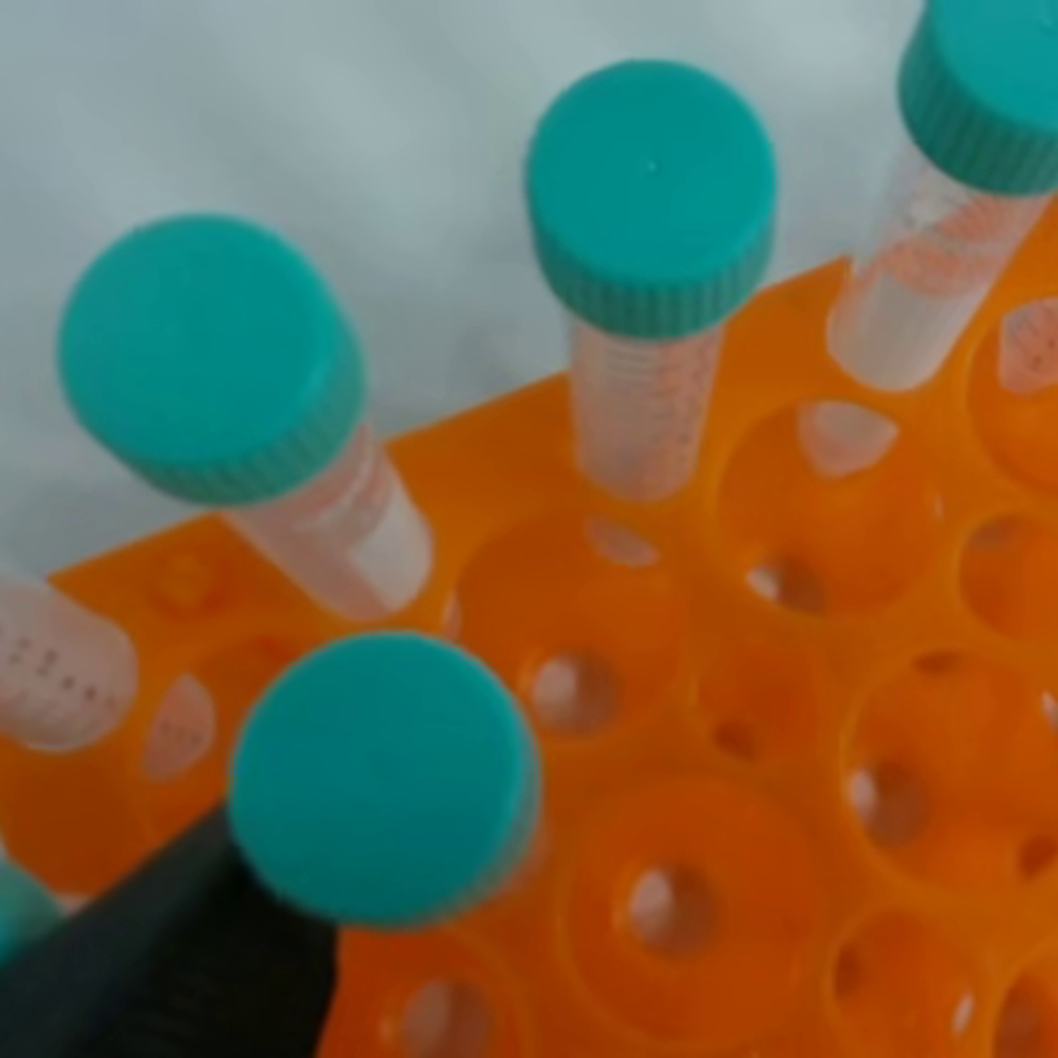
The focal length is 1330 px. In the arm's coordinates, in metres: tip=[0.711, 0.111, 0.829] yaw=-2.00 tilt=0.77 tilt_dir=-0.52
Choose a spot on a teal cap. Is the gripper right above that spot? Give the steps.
Teal cap: at (649, 170)
Spot straight below the gripper: (695, 926)
Gap right in the image ≈ -0.013 m
Gap up in the image ≈ 0.040 m
Image right, in the arm's axes = (cos(yaw), sin(yaw)) = (cos(-2.00), sin(-2.00)) = (-0.416, -0.909)
Image up, in the arm's axes = (-sin(yaw), cos(yaw)) = (0.909, -0.416)
Move = gap right × image right + gap up × image up = -0.013 × (-0.416, -0.909) + 0.040 × (0.909, -0.416) = (0.042, -0.005) m
Target = tip + move = (0.711, 0.111) + (0.042, -0.005) = (0.753, 0.106) m
Length of the move = √(0.042² + (-0.005)²) = 0.042 m
Lined up (within 0.02 m)? 0.042 ≥ 0.02, so no
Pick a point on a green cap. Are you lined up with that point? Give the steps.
Green cap: at (1021, 89)
Spot straight below the gripper: (695, 926)
Gap right in the image ≈ 0.017 m
Gap up in the image ≈ 0.053 m
Image right, in the arm's axes = (cos(yaw), sin(yaw)) = (cos(-2.00), sin(-2.00)) = (-0.416, -0.909)
Image up, in the arm's axes = (-sin(yaw), cos(yaw)) = (0.909, -0.416)
Move = gap right × image right + gap up × image up = 0.017 × (-0.416, -0.909) + 0.053 × (0.909, -0.416) = (0.041, -0.038) m
Target = tip + move = (0.711, 0.111) + (0.041, -0.038) = (0.752, 0.073) m
Length of the move = √(0.041² + (-0.038)²) = 0.056 m
Lined up (within 0.02 m)? 0.056 ≥ 0.02, so no
